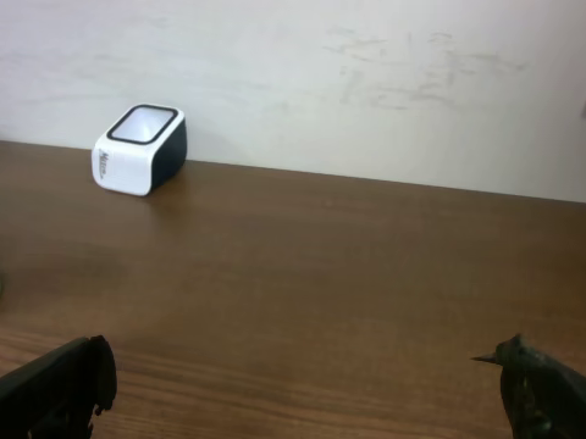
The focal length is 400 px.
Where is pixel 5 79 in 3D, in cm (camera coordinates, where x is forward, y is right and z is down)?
(61.4, -44.8, -21.8)

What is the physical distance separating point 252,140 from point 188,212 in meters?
0.18

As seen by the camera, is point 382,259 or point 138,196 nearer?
point 382,259

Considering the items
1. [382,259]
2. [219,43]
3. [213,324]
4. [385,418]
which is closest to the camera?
[385,418]

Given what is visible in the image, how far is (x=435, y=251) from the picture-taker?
0.46 metres

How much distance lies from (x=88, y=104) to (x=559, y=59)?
0.68m

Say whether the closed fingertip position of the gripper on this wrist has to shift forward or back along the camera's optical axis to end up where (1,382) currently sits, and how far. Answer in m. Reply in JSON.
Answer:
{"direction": "back", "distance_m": 0.025}

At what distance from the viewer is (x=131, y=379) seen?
0.28 m

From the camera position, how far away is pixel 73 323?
1.064 feet

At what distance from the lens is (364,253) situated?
44.3 cm

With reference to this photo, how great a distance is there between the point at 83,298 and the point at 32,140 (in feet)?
1.46

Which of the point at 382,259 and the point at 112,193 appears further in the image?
the point at 112,193

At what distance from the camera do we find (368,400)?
279 mm

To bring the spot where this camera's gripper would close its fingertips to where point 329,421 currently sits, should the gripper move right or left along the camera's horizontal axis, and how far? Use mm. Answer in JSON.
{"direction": "right", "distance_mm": 23}

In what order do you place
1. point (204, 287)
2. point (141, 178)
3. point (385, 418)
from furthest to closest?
point (141, 178), point (204, 287), point (385, 418)

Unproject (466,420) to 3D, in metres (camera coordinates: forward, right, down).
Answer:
(0.271, 0.120, 0.139)

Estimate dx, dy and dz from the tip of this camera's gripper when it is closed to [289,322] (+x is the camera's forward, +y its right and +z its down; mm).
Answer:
(247, -3, 54)

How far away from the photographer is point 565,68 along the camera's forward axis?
0.51m

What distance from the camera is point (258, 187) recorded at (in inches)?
22.42

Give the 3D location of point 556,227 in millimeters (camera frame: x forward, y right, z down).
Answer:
(526, 355, 11)

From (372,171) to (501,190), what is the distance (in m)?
0.20

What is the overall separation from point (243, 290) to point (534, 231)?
1.283ft

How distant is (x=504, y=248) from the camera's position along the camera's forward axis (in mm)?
471

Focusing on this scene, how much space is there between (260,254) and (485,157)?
0.38 m

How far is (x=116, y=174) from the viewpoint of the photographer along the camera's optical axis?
1.692ft

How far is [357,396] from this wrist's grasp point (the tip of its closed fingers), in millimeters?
213
